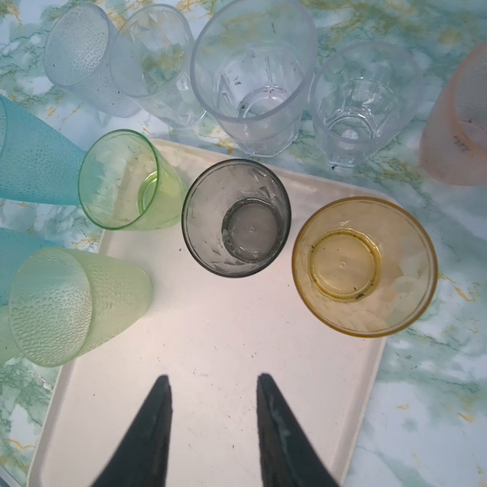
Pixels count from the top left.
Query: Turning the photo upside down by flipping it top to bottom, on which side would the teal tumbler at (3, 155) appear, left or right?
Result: left
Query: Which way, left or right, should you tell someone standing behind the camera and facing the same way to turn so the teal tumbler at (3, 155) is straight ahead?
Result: left
